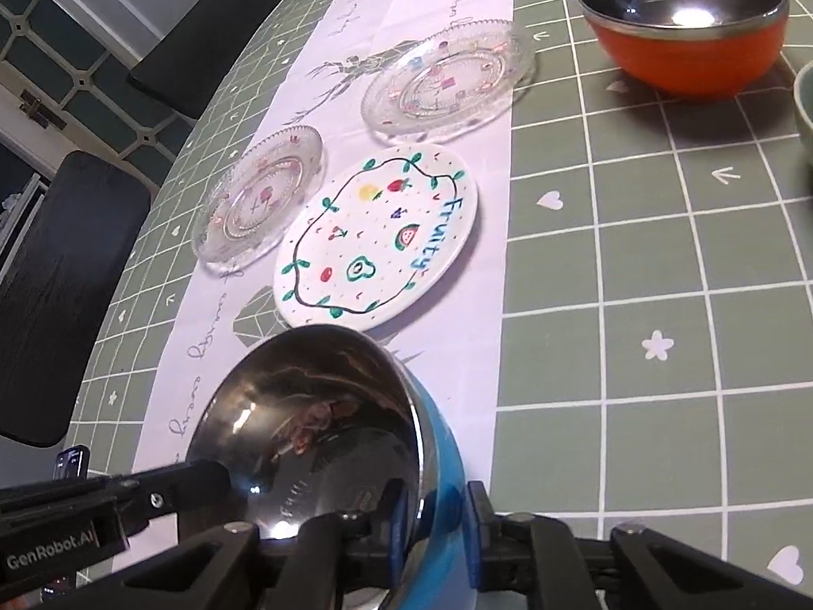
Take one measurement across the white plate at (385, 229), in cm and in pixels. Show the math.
Physical size ≈ 14.8 cm
Edge pixels: (287, 321), (459, 159)
Size in the image = √((459 - 287)² + (321 - 159)²) = 236 px
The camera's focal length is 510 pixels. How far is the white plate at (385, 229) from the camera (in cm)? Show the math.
Depth = focal length × physical size / size in the image = 510 × 14.8 / 236 = 32.0 cm
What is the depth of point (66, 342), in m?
0.55
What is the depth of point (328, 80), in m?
0.47
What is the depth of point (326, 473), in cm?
20.7
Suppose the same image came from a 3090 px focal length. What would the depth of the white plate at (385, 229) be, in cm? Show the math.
Depth = focal length × physical size / size in the image = 3090 × 14.8 / 236 = 193.8 cm
